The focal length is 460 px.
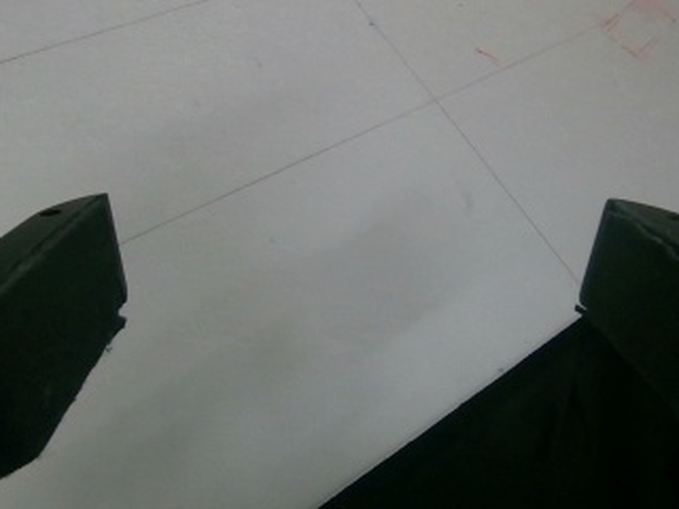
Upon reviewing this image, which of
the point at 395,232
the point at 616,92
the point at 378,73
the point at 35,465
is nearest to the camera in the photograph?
the point at 35,465

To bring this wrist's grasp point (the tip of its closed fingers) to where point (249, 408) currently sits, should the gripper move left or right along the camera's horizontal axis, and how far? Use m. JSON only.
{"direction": "left", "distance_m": 0.030}

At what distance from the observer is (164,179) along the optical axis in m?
0.169

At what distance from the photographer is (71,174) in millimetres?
163

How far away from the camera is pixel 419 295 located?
17.0 cm

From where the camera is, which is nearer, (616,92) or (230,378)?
(230,378)

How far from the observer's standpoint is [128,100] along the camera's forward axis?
0.179 m

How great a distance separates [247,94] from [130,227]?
7.3cm

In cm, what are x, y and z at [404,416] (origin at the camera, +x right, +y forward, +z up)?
(2.1, 15.4, -5.4)

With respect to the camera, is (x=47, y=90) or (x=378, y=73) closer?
(x=47, y=90)

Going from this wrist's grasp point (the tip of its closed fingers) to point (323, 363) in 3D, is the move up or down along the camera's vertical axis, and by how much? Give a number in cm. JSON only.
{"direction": "down", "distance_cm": 4.1}

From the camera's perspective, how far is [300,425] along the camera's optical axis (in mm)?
147

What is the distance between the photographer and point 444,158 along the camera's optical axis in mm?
196

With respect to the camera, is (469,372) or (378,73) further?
(378,73)

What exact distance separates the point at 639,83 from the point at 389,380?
0.201 meters

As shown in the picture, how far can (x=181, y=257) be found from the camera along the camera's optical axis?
160 mm

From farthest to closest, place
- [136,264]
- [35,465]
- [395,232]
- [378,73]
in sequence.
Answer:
[378,73] → [395,232] → [136,264] → [35,465]

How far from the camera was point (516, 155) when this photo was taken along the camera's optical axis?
0.666ft

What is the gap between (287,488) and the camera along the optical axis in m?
0.139

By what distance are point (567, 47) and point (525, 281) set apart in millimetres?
133

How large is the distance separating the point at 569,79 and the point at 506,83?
35mm

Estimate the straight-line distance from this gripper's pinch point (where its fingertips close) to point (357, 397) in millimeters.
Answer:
69

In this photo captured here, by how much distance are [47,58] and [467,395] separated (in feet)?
0.675

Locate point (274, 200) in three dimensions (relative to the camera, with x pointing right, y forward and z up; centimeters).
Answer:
(-2.5, 17.4, 2.0)

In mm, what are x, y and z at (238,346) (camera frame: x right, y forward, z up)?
(-34, 152, -31)

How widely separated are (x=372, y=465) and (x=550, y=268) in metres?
0.103

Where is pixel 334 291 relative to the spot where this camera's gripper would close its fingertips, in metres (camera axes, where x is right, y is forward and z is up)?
(-0.003, 0.057, -0.018)
